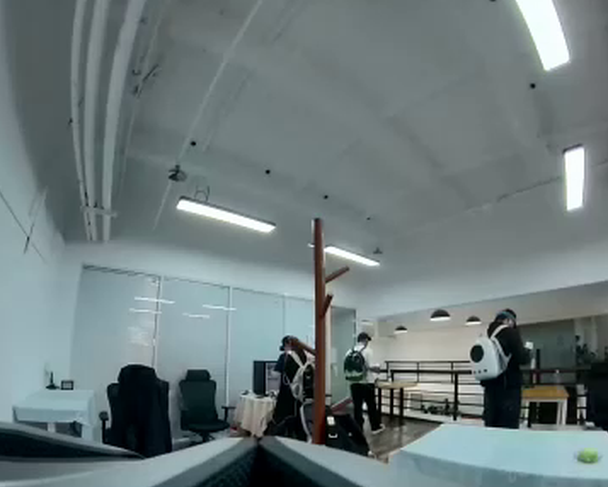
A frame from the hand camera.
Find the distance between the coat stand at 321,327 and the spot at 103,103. approx. 1.884 m
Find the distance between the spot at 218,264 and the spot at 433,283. approx. 3.791 m
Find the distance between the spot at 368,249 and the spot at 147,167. approx. 4.147 m
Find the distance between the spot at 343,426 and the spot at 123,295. approx. 3.177 m
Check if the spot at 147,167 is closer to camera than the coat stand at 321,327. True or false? false
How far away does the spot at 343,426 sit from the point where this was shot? approx. 0.586 m
